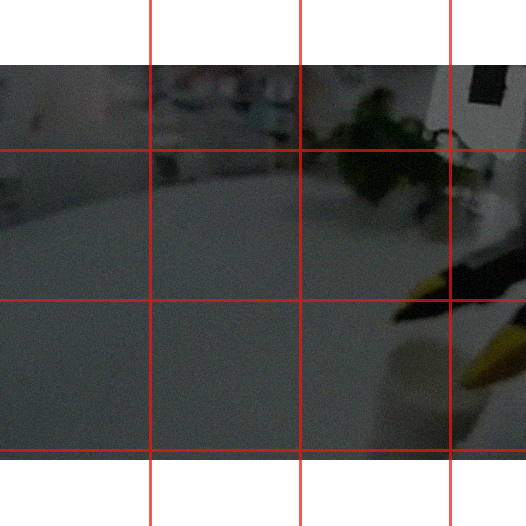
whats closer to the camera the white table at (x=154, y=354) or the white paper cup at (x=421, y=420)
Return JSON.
{"value": "white paper cup"}
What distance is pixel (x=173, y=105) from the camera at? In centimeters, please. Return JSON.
{"value_cm": 469.9}
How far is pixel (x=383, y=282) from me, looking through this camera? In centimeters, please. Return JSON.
{"value_cm": 58.5}
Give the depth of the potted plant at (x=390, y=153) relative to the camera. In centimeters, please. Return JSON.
{"value_cm": 76.5}
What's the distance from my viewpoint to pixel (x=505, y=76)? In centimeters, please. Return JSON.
{"value_cm": 163.1}
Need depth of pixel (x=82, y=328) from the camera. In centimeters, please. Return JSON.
{"value_cm": 44.9}
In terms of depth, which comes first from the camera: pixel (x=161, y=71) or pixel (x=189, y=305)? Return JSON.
{"value": "pixel (x=189, y=305)"}
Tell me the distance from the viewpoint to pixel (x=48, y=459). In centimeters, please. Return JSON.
{"value_cm": 25.9}
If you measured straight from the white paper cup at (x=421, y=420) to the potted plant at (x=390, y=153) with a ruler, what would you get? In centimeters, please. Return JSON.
{"value_cm": 69.4}
